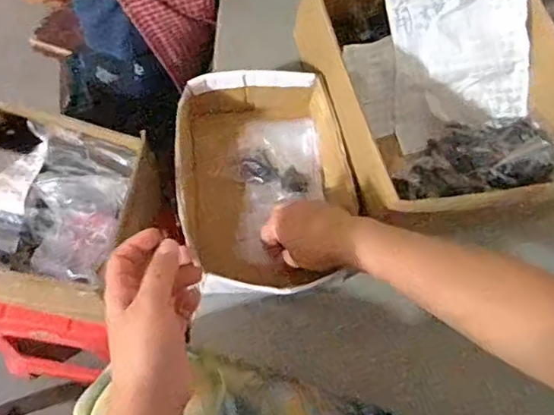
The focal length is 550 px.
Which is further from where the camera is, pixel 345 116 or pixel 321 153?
pixel 321 153

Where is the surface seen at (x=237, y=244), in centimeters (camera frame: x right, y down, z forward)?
(-4.5, 4.0, 60.5)

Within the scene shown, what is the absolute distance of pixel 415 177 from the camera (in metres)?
0.646

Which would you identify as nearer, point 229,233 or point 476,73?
point 229,233

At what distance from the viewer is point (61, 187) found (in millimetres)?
768

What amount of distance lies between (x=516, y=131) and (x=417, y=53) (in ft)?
0.482

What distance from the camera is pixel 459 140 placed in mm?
669

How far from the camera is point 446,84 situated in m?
0.681

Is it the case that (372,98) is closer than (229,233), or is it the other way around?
(229,233)

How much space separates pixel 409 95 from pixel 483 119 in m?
0.097

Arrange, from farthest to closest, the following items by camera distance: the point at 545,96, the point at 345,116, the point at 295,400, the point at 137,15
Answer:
the point at 137,15 → the point at 545,96 → the point at 345,116 → the point at 295,400

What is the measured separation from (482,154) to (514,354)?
0.869 ft

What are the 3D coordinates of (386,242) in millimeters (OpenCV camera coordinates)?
(96, 30, 503)

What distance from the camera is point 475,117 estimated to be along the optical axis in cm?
70.0

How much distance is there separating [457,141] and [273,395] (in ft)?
1.224

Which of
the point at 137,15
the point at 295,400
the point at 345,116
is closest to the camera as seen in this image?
the point at 295,400

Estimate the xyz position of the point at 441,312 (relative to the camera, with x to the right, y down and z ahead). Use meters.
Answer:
(0.136, 0.087, 0.481)

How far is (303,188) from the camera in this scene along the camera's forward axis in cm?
64.8

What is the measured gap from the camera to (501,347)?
0.459 meters

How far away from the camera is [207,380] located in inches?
18.40

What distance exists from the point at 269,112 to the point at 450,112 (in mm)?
225

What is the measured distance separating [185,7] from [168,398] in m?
0.561

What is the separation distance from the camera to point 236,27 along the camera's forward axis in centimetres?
73.3
